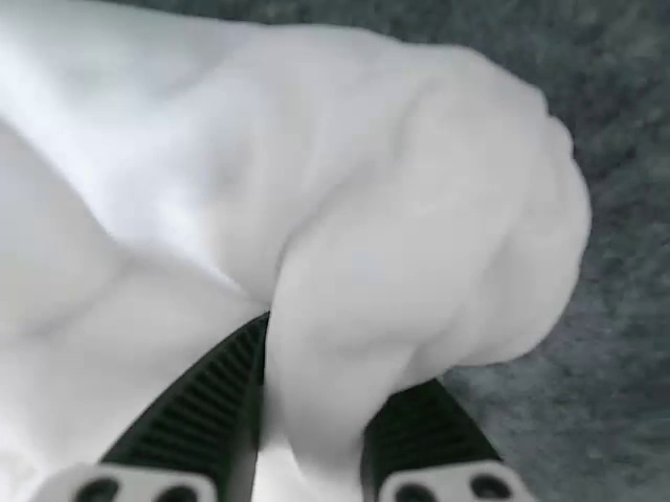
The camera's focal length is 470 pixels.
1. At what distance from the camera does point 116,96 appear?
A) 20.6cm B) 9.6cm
B)
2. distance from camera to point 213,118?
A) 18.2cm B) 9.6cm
B)
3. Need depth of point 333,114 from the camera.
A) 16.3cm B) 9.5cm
B)
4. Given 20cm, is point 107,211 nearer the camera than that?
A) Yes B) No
A)
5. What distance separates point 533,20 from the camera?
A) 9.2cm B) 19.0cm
A)
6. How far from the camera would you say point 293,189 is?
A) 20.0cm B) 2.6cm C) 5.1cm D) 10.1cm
D)
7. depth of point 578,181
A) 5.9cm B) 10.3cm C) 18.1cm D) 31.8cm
B)
